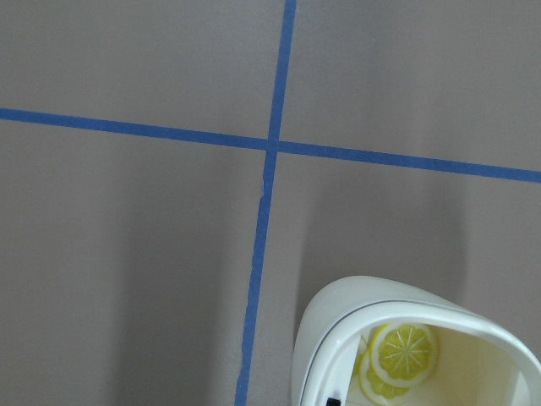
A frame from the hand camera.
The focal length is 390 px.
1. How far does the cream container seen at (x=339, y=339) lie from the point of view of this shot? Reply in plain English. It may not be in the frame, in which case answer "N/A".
The cream container seen at (x=339, y=339) sits 208 mm from the camera.
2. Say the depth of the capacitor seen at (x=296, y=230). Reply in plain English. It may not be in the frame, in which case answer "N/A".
N/A
